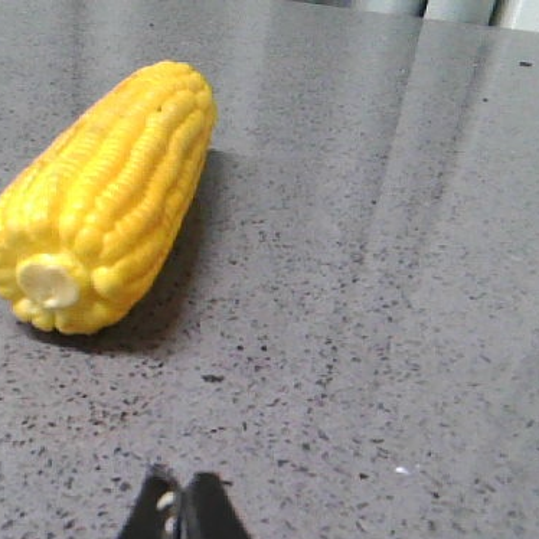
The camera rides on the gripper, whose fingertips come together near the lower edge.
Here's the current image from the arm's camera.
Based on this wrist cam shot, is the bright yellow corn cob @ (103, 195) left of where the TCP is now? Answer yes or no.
Yes
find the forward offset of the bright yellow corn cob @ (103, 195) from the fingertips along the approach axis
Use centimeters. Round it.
10cm
